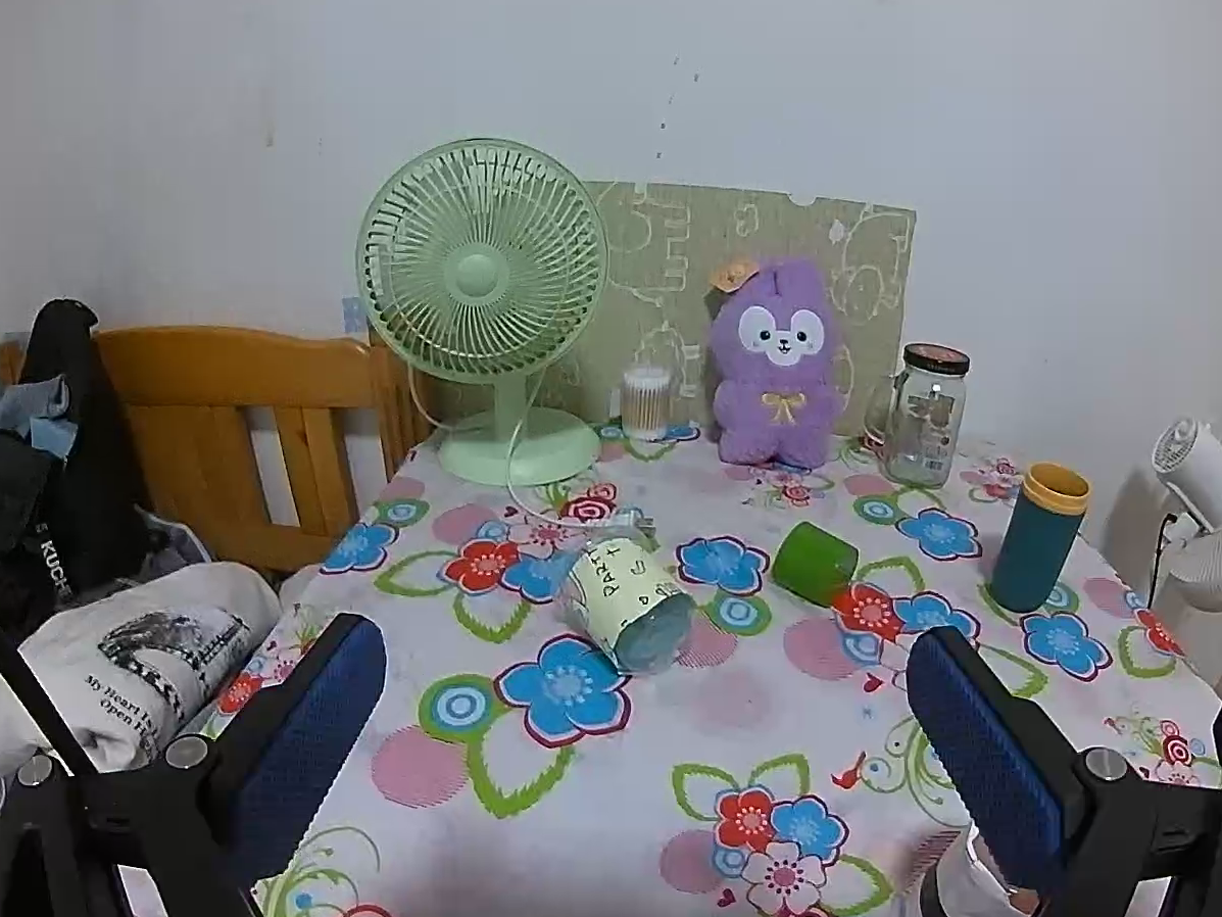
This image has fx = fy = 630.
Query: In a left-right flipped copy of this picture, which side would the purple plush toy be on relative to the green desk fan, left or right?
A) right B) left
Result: B
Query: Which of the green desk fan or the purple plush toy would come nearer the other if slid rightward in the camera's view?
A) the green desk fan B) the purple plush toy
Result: A
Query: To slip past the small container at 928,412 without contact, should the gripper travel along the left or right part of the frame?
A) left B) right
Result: A
